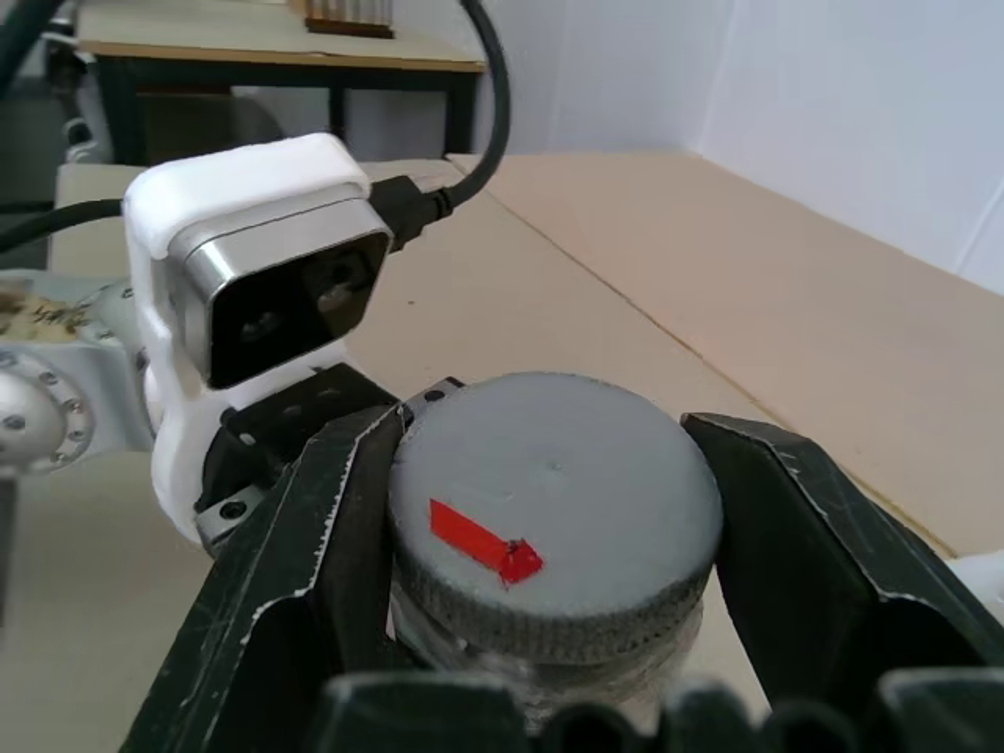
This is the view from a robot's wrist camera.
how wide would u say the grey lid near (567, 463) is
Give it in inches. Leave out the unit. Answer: 1.7
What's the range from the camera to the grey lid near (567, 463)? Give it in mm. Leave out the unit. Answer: 90
